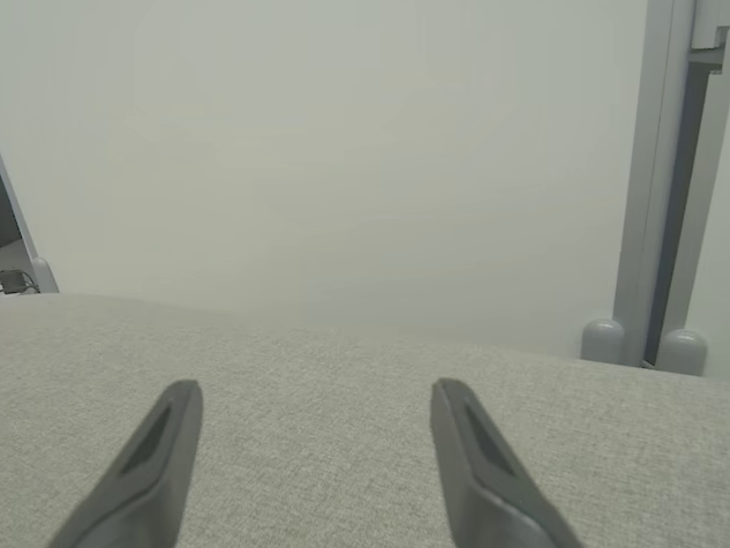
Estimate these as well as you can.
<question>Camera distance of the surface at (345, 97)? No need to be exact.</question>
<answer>64 centimetres</answer>
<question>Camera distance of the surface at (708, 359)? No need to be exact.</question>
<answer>56 centimetres</answer>
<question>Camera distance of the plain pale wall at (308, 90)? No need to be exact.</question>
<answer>65 centimetres</answer>
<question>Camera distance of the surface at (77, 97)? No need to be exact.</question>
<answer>81 centimetres</answer>
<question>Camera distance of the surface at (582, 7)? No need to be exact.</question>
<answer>52 centimetres</answer>
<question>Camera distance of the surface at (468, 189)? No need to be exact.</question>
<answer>61 centimetres</answer>
